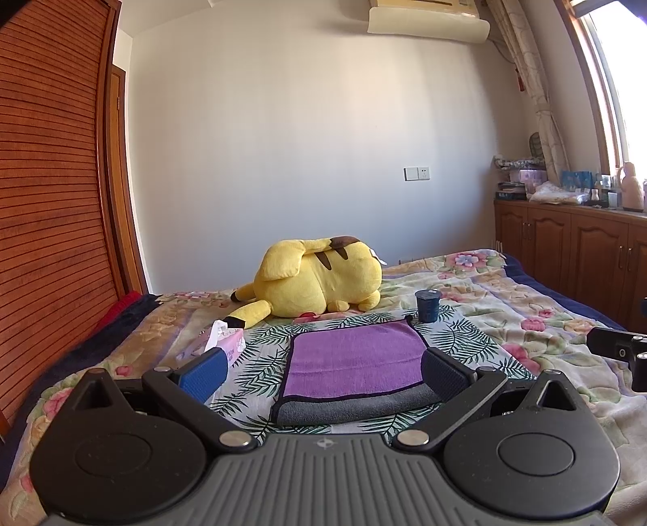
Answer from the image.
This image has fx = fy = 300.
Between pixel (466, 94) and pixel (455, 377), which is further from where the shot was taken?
pixel (466, 94)
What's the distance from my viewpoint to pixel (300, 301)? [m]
0.826 metres
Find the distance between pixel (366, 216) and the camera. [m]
1.815 metres
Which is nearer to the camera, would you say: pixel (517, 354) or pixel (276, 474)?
pixel (276, 474)
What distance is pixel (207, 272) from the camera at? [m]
1.865 metres
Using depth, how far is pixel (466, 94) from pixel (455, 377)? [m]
2.179 metres
